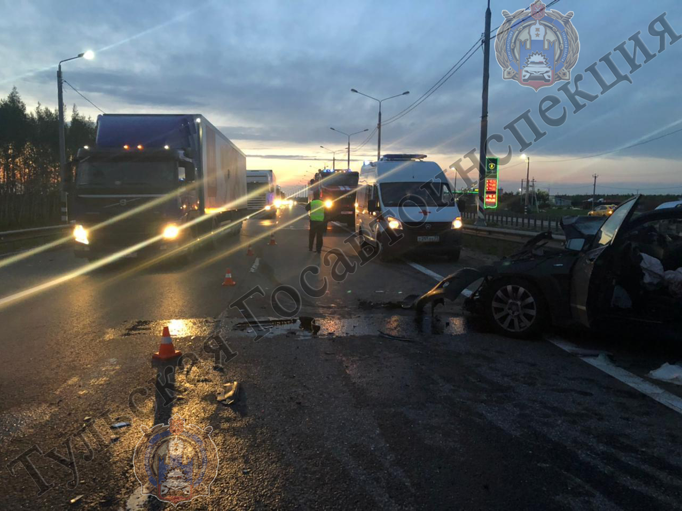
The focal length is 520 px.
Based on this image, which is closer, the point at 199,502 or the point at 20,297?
the point at 199,502

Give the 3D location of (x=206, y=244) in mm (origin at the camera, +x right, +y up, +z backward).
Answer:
(-3910, 333, -15217)

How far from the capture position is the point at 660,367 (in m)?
4.81

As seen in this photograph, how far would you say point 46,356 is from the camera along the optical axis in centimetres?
530

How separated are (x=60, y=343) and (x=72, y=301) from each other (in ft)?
8.64

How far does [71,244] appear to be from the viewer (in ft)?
61.2

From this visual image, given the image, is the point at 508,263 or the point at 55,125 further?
the point at 55,125

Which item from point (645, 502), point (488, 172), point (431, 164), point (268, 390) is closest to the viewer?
point (645, 502)

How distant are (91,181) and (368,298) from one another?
7.21 meters

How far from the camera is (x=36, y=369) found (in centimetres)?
486

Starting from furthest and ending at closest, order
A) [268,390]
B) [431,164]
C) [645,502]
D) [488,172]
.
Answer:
[488,172]
[431,164]
[268,390]
[645,502]

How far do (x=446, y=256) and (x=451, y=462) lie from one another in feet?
32.6

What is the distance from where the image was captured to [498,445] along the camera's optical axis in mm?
3346

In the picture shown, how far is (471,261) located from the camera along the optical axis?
43.5ft

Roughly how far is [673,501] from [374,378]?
7.78 feet

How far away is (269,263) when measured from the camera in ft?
41.9

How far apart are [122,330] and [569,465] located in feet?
16.8

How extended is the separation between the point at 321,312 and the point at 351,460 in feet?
14.1

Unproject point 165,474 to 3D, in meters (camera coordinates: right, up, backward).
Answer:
(-1.02, -1.27, -3.04)

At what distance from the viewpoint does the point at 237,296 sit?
844cm

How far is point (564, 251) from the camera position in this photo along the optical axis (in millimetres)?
5872

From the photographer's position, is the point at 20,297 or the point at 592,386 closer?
the point at 592,386

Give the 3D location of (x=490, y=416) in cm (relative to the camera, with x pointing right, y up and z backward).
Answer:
(109, -117, -380)
